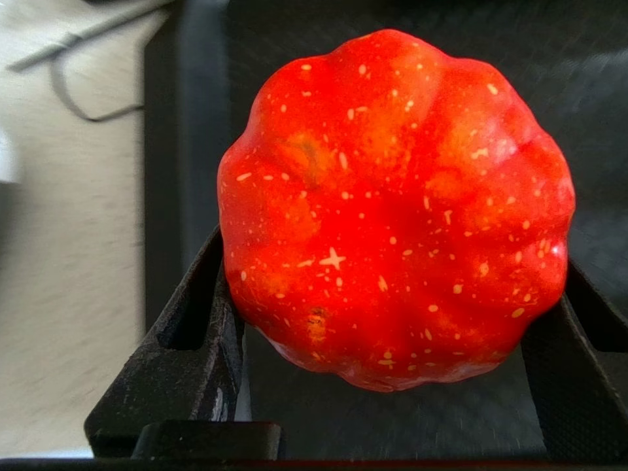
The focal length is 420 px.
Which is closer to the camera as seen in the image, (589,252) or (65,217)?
(589,252)

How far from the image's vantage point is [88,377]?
0.765ft

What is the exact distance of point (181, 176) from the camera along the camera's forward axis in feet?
0.689

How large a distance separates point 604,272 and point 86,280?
263 mm

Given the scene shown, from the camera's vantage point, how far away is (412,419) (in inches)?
7.09

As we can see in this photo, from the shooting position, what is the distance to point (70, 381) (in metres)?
0.234

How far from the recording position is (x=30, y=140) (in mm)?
278

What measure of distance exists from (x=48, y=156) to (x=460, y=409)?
27.5 centimetres

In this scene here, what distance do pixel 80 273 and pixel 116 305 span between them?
30mm

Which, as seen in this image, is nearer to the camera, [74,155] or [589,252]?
[589,252]

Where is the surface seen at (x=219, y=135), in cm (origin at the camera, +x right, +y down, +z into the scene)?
(-5.1, -5.4, 23.4)

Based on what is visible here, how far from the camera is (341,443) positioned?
0.604 ft

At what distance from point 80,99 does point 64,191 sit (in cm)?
6.0

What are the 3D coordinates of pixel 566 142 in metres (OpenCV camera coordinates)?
(0.118, -0.043, 0.191)

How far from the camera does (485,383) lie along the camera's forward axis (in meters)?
0.178

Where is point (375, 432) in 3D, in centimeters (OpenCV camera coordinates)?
(2.6, 8.5, 18.2)

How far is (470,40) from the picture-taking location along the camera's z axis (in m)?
0.213

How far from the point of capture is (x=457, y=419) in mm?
176

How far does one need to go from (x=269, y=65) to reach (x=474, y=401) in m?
0.201

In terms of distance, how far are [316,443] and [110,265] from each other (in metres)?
0.150
